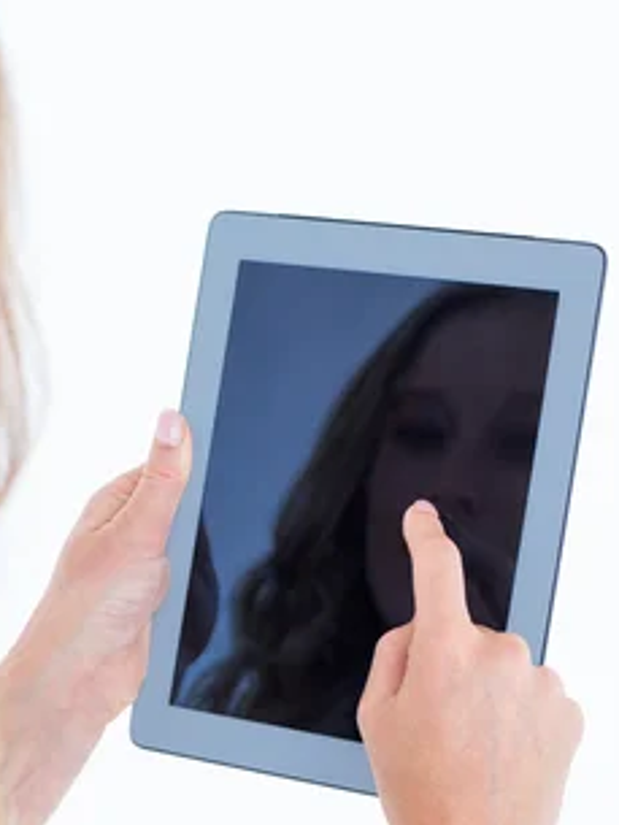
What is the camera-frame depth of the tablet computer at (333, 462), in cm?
95.7
